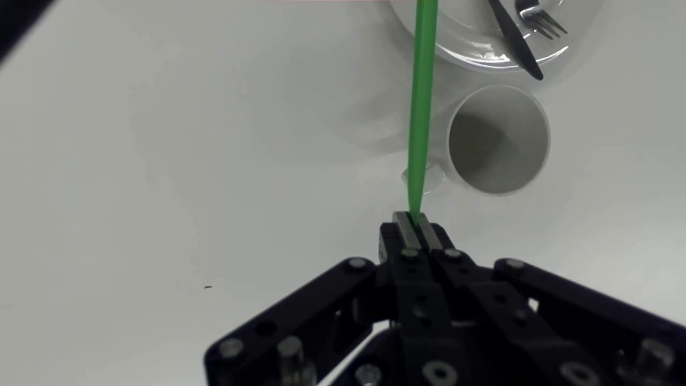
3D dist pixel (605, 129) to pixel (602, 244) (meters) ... 0.128
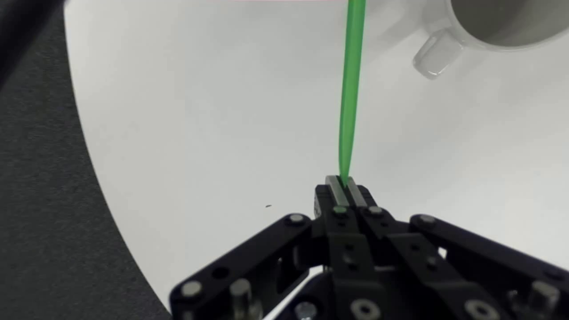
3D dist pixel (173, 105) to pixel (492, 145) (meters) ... 0.342
